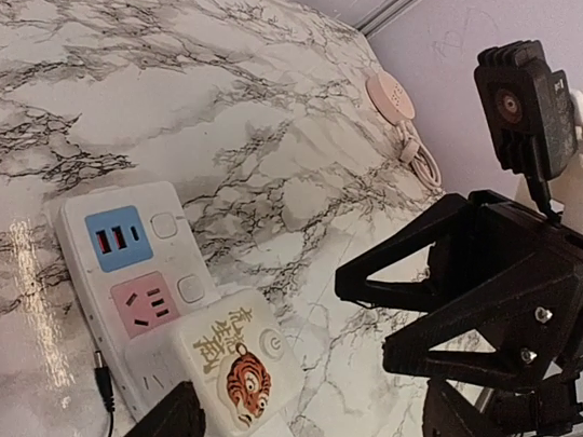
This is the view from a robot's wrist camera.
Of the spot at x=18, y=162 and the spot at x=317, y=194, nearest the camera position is the spot at x=18, y=162.
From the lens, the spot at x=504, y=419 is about 16.5 inches away.
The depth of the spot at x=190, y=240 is 8.8 inches.
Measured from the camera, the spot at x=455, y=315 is 4.5 inches away.
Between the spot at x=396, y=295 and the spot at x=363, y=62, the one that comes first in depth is the spot at x=396, y=295.
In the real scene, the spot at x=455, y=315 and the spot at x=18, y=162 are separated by 10.0 inches, point to point.
